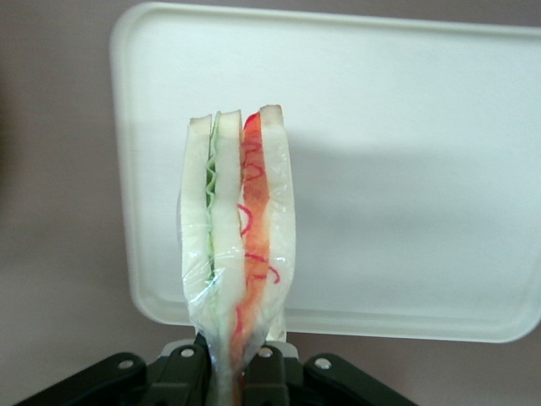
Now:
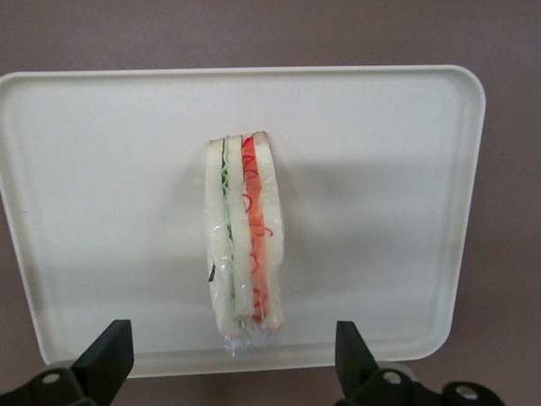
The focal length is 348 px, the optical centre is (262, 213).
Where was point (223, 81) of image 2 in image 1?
[359, 34]
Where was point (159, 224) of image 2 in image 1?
hidden
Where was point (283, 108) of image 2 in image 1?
[416, 69]
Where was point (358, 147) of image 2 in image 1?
[484, 117]
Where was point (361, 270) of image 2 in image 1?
[460, 246]
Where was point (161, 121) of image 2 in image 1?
[289, 69]
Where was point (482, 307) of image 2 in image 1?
out of view
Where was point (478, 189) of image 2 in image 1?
out of view
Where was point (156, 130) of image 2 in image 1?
[283, 78]
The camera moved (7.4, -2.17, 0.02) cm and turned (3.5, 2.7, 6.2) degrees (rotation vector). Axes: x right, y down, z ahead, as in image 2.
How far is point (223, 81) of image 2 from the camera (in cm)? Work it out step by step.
Same point in image 1: (359, 34)
Lens distortion: small
With the camera's turn undone = (359, 34) rotated by (-3.5, -2.7, -6.2) degrees = (321, 54)
Parallax in x = 321 - 223 = 98 px
Pixels from centre = 321 - 262 = 59 px
Depth = (focal length * move right - pixels from centre * move ahead) / parallax = (348 * 7.4 - 59 * 0.02) / 98 = (2575.2 - 1.18) / 98 = 2574.02 / 98 = 26.3 cm
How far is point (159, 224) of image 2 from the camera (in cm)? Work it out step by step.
Same point in image 1: hidden, so can't triangulate
Estimated depth: about 28.7 cm
